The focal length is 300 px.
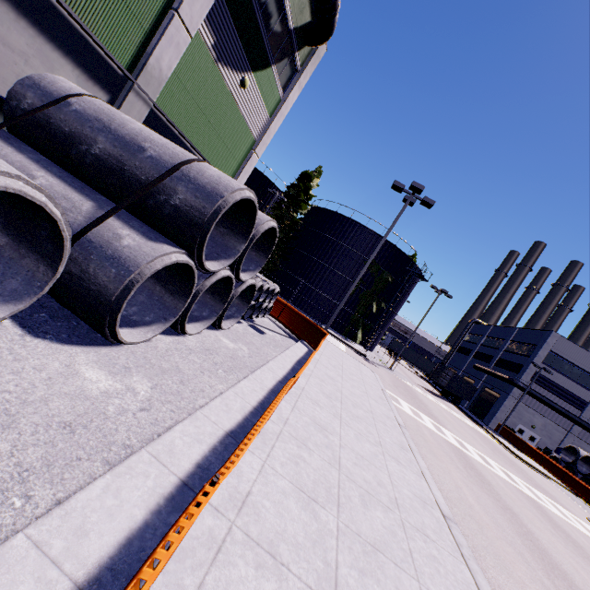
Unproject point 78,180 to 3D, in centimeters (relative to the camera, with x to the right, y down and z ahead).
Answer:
(-431, -229, 588)

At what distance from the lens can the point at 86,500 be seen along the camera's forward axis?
2451mm

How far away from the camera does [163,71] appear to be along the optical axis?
31.9 feet

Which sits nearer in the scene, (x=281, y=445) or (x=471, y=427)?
(x=281, y=445)

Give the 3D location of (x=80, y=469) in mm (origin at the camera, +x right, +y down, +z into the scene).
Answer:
(-2041, 1663, 2809)

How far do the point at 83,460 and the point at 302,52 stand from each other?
65.2 feet

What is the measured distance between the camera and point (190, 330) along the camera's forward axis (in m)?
7.65

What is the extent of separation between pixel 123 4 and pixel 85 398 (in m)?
10.3

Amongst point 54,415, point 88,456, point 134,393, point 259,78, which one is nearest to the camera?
point 88,456

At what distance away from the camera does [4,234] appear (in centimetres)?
423

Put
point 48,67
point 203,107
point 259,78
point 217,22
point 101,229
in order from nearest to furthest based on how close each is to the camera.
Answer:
point 101,229, point 48,67, point 217,22, point 203,107, point 259,78

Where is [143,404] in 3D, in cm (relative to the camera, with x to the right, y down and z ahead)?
(-213, 154, 415)

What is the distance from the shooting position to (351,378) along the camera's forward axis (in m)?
13.9

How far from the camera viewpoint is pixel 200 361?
21.2ft

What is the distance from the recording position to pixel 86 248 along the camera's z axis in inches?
183

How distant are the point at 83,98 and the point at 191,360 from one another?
615cm

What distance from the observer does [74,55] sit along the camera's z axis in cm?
766

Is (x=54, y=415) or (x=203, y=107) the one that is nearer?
(x=54, y=415)

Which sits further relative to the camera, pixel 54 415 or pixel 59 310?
pixel 59 310

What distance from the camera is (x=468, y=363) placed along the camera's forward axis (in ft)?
177

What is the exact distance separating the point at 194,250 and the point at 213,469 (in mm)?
3751

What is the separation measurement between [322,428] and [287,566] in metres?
3.72

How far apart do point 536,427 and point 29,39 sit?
54.0m
